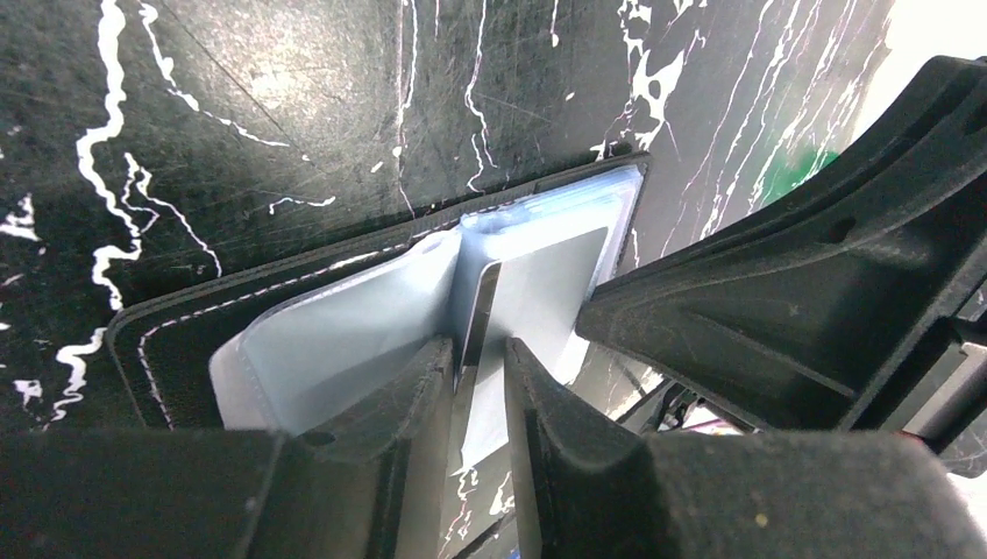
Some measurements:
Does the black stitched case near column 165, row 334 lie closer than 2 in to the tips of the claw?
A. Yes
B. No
B
